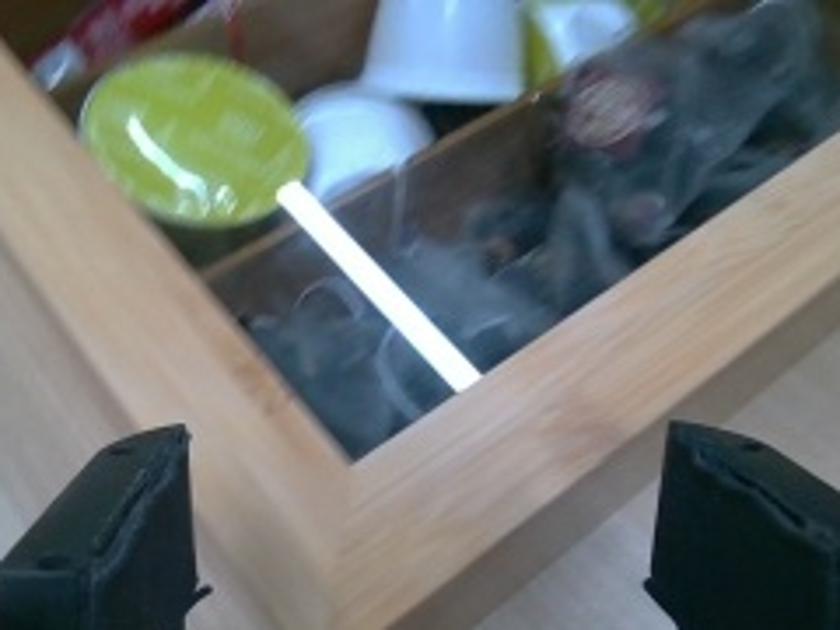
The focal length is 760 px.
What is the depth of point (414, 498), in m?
0.124
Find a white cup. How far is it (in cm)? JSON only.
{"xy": [446, 43], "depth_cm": 20.0}
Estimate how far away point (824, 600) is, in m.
0.067
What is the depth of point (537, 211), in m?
0.190
